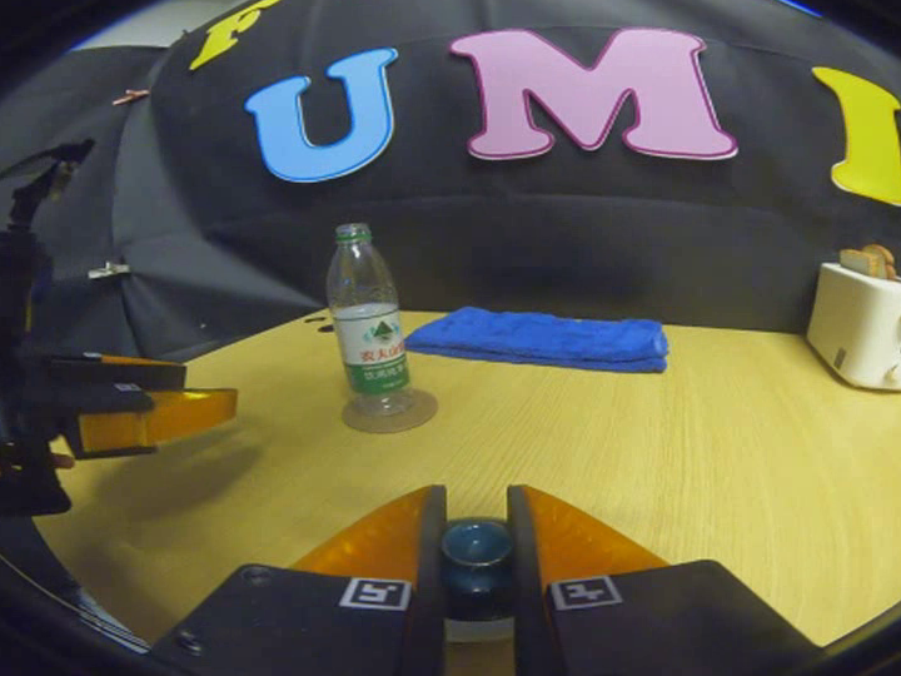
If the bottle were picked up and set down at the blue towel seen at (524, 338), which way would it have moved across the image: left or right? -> right
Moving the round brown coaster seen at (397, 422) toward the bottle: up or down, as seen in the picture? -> up
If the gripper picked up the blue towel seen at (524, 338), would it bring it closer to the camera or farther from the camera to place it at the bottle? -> closer
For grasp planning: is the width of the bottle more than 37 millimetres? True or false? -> true
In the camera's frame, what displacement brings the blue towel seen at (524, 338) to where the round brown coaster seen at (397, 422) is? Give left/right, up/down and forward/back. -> 151 millimetres to the left, then 103 millimetres down, then 156 millimetres back
